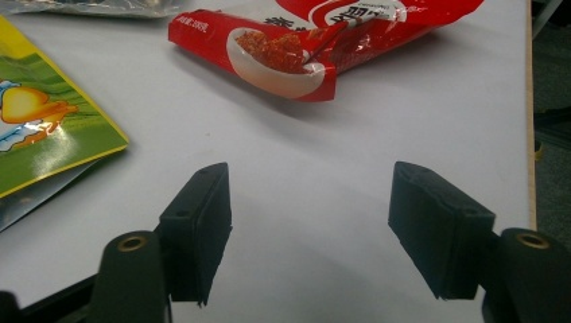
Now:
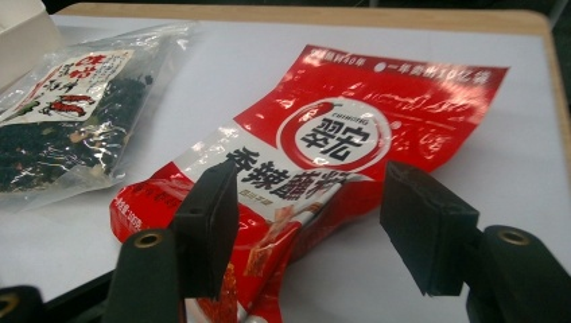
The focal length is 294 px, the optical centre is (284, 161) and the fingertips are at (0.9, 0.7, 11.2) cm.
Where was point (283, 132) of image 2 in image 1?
[314, 13]
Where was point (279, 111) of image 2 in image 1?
[311, 0]
